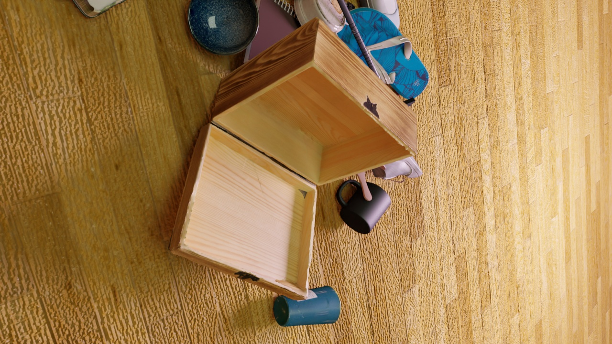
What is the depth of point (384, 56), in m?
0.93
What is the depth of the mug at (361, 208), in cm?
96.7
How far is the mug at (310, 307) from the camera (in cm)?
88.3
